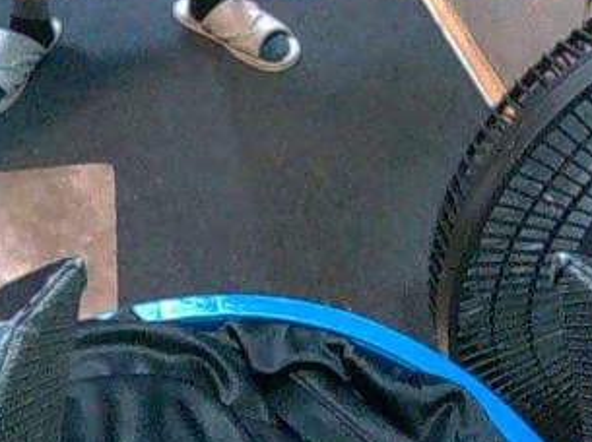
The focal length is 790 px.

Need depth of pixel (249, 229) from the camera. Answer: 109.7 centimeters
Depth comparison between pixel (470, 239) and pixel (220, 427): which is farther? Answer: pixel (470, 239)
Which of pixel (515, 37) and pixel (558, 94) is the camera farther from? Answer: pixel (515, 37)
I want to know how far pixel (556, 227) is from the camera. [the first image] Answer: 45.3 centimeters
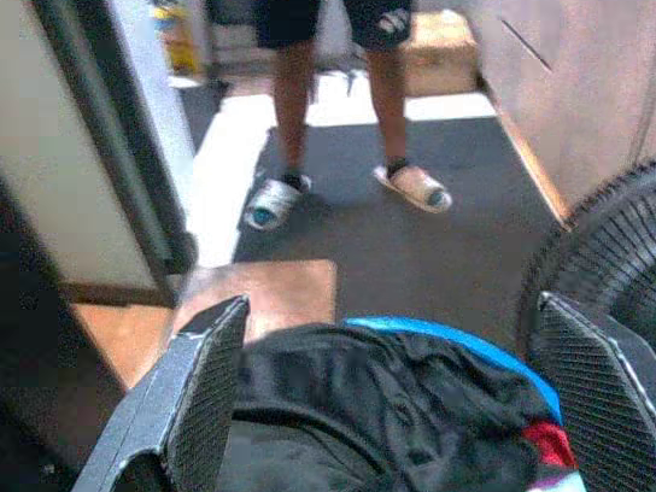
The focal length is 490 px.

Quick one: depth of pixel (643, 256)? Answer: 43.8 centimeters
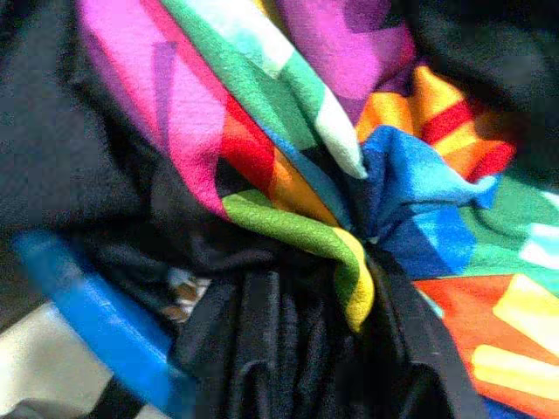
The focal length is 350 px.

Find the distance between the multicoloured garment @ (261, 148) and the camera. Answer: 7.6 centimeters
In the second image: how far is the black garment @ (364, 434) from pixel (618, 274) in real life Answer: 29.4 centimeters
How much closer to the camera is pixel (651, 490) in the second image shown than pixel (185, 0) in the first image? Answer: 134.0 centimeters
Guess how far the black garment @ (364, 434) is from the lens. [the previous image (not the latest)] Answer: 30.2 centimeters
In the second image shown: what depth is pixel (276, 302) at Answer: 115.8 centimeters
